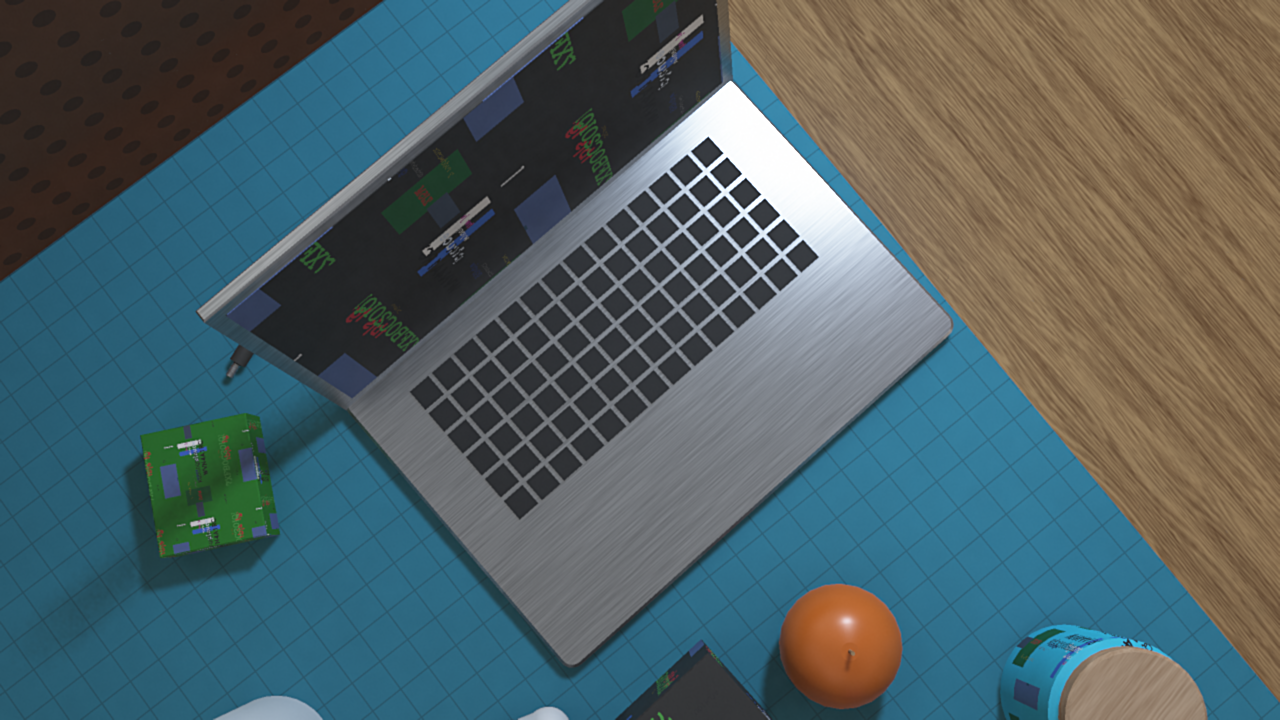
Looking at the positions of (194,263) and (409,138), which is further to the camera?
(194,263)

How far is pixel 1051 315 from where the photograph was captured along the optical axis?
160.1cm

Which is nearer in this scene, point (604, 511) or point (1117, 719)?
point (1117, 719)

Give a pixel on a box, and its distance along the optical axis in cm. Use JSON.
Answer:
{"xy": [209, 485], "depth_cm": 77.6}

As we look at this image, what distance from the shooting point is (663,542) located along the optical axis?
2.595ft

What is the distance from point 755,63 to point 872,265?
0.895 meters

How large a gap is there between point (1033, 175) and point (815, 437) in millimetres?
967

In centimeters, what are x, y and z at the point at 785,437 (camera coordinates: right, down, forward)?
(9.5, 5.1, 80.0)

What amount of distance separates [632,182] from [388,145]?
0.558 feet

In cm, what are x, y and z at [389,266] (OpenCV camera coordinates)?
(-14.2, -5.3, 69.0)

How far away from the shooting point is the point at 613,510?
0.793 meters

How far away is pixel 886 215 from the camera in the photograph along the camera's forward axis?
5.307 feet

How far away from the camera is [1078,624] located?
79.7 centimetres

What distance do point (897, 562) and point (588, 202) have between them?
1.030ft

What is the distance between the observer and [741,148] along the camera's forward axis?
0.825 meters

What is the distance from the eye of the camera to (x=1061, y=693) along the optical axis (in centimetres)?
68.8

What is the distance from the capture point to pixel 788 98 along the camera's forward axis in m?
1.638
